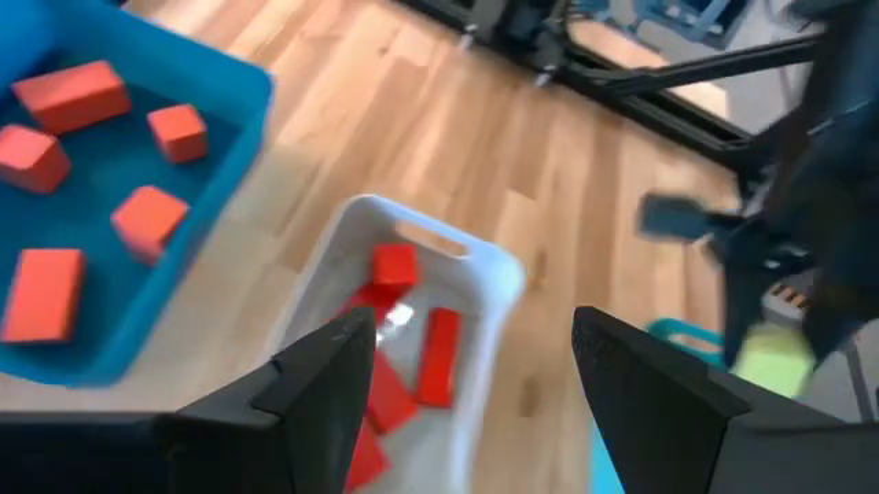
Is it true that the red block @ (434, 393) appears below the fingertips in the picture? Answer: yes
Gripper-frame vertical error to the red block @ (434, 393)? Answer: down 15.4 centimeters
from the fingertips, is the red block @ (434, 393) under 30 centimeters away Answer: yes
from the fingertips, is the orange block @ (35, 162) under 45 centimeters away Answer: yes
